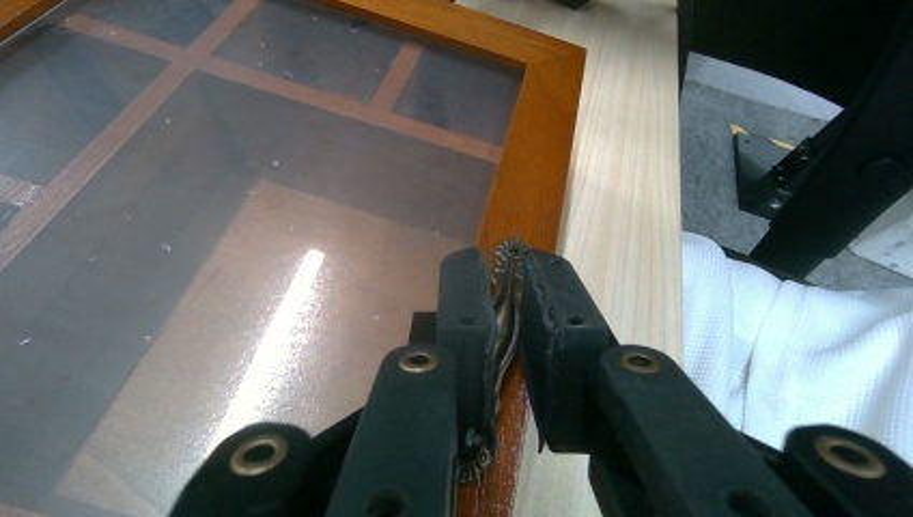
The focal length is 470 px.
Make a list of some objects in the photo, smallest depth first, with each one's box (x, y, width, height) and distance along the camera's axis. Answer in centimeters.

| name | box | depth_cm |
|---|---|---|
| wooden framed glass panel | [0, 0, 584, 515] | 17.8 |
| white cloth | [683, 235, 230, 228] | 27.4 |
| black metal bracket | [732, 134, 80, 86] | 135.2 |

